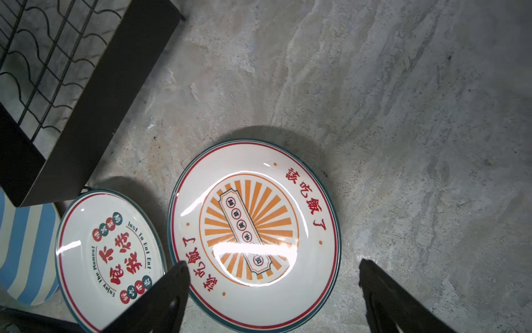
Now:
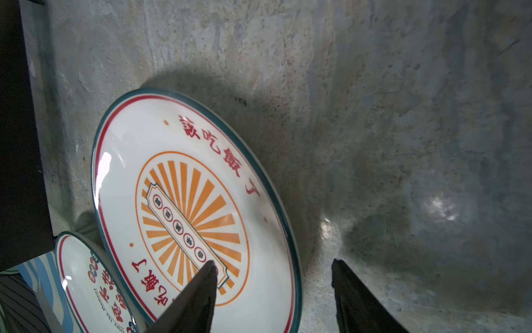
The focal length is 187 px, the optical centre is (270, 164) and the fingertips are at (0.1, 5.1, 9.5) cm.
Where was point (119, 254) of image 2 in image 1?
[175, 228]
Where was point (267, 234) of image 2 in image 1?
[317, 252]
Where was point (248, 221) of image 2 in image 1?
[304, 239]
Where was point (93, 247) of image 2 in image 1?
[144, 215]
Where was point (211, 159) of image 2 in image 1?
[294, 196]
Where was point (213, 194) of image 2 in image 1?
[284, 215]
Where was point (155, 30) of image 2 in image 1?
[284, 106]
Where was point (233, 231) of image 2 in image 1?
[288, 241]
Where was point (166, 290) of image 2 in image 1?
[205, 266]
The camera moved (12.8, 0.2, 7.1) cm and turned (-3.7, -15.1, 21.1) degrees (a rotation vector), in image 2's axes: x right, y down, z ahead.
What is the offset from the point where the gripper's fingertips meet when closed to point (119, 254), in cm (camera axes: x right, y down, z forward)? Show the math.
Same point in image 1: (175, 228)
Lens distortion: small
Corrected for the turn = (175, 228) rotated by (3.7, 15.1, -21.1) degrees = (255, 229)
Shift in x = 255 - 119 = 136 px
Pixels from centre = 255 - 270 = -15 px
Depth = (focal length * move right - pixels from centre * move ahead) / shift = (187 * 12.8 - (-15) * 7.1) / 136 = (2393.6 - (-106.5)) / 136 = 2500.1 / 136 = 18.4 cm
Right of the camera ≈ -15.0 cm
Down from the camera ≈ 8.2 cm
From the fingertips = (right, down, depth) - fingertips = (-15.0, 8.2, 18.4) - (0.1, 5.1, 9.5) = (-15.1, 3.1, 8.9) cm
Between the fingers? no
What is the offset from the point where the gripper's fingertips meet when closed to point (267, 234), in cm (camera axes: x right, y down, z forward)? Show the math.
Same point in image 1: (317, 252)
Lens distortion: small
Corrected for the turn = (317, 252) rotated by (3.7, 15.1, -21.1) degrees = (402, 214)
Shift in x = 402 - 267 = 135 px
Pixels from centre = 402 - 270 = 132 px
Depth = (focal length * move right - pixels from centre * move ahead) / shift = (187 * 12.8 - 132 * 7.1) / 135 = (2393.6 - 937.2) / 135 = 1456.4 / 135 = 10.8 cm
Right of the camera ≈ -0.2 cm
Down from the camera ≈ 3.7 cm
From the fingertips = (right, down, depth) - fingertips = (-0.2, 3.7, 10.8) - (0.1, 5.1, 9.5) = (-0.3, -1.4, 1.3) cm
Between the fingers? no
